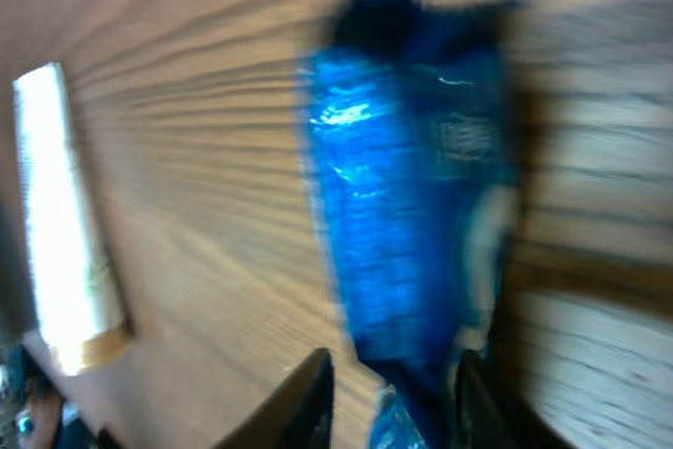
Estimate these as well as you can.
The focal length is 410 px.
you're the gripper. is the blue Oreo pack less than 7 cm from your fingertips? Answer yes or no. yes
